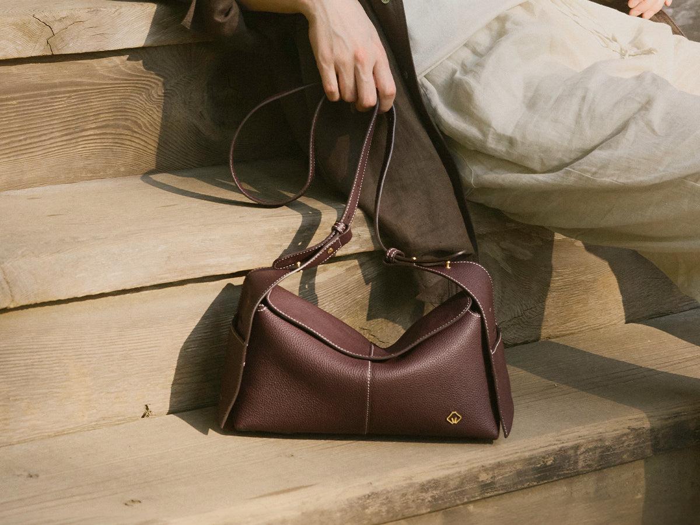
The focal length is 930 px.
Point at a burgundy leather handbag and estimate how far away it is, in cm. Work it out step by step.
Position in the image: (353, 368)
Edges: (232, 324), (507, 374)
Apparent span = sqrt((507 - 232)^2 + (374 - 324)^2) = 280 px
Real span ≈ 26.5 cm
Depth = focal length * real span / apparent span = 930 * 26.5 / 280 = 88.0 cm
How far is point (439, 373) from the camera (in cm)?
87.4
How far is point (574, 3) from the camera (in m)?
1.085
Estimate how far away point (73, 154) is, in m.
1.115
